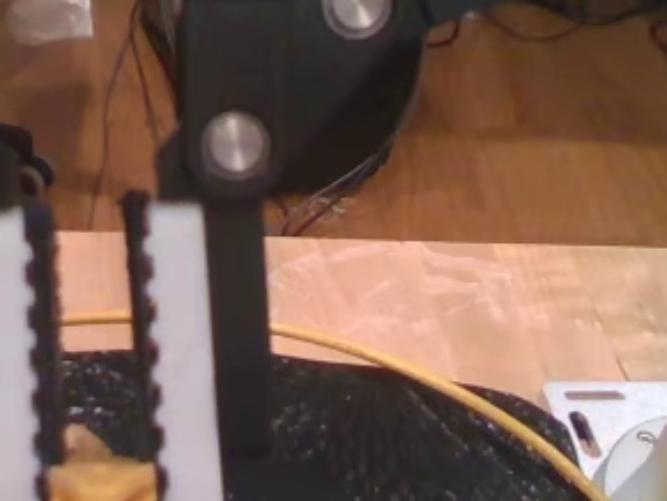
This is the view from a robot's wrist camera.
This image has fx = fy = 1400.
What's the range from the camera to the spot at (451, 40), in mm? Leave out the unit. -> 2369
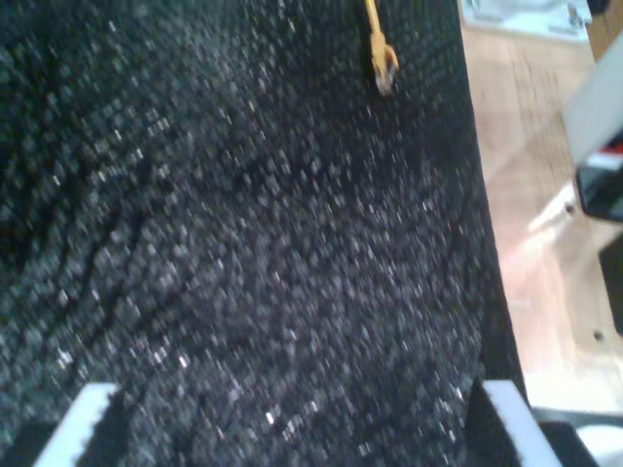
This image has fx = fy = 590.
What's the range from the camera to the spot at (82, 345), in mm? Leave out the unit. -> 258
